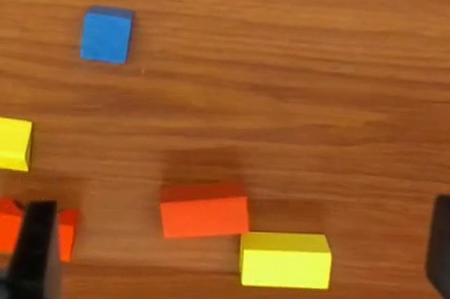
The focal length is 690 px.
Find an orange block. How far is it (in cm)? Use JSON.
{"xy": [204, 210], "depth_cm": 47.9}
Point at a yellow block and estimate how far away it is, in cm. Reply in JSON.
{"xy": [283, 257], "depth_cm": 48.2}
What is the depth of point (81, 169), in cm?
50.6
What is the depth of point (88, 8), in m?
0.464
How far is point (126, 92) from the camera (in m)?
0.482
